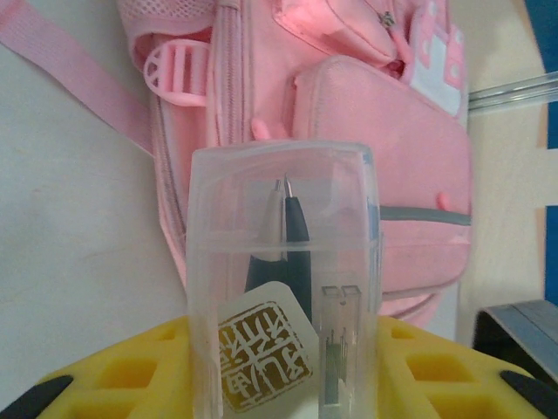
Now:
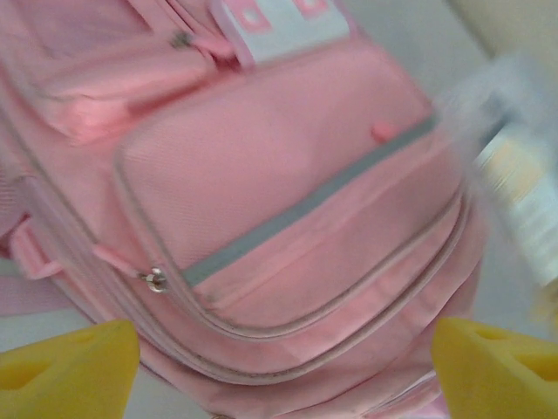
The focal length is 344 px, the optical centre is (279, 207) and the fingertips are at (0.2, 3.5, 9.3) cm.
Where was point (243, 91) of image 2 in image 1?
[401, 97]
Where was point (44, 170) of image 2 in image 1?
[250, 19]
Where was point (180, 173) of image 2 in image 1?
[345, 118]
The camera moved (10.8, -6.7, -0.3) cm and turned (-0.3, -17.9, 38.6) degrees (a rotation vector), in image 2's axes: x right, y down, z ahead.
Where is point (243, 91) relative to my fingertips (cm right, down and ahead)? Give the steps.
Same point in image 1: (401, 97)
Lens distortion: small
With the camera's turn undone = (401, 97) rotated by (0.3, 17.9, -38.6) degrees = (415, -16)
Disparity in x = 415 − 243 = 172 px
Pixels from centre = 415 − 279 = 136 px
Depth = (focal length × move right − pixels from centre × move ahead) ÷ disparity = (344 × 10.8 − 136 × (-0.3)) ÷ 172 = (3715.2 − (-40.8)) ÷ 172 = 3756 ÷ 172 = 21.8 cm
Right of the camera = (x − centre x) × depth ÷ focal length = (243 − 279) × 21.8 ÷ 344 = -2.3 cm
Down from the camera = (y − centre y) × depth ÷ focal length = (91 − 207) × 21.8 ÷ 344 = -7.4 cm
Offset = (right, down, depth) − fingertips = (-2.3, -7.4, 21.8) − (0.2, 3.5, 9.3) = (-2.5, -10.9, 12.5) cm
Between the fingers? no
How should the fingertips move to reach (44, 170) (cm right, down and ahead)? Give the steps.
Same point in image 1: (250, 19)
Lens distortion: small
With the camera's turn undone = (250, 19) rotated by (0.3, 17.9, -38.6) degrees = (241, 46)
Disparity in x = 241 − 44 = 197 px
Pixels from centre = 241 − 279 = -38 px
Depth = (focal length × move right − pixels from centre × move ahead) ÷ disparity = (344 × 10.8 − (-38) × (-0.3)) ÷ 197 = (3715.2 − 11.4) ÷ 197 = 3703.8 ÷ 197 = 18.8 cm
Right of the camera ≈ -13.1 cm
Down from the camera ≈ -2.0 cm
Offset = (right, down, depth) − fingertips = (-13.1, -2.0, 18.8) − (0.2, 3.5, 9.3) = (-13.3, -5.5, 9.5) cm
Between the fingers? no
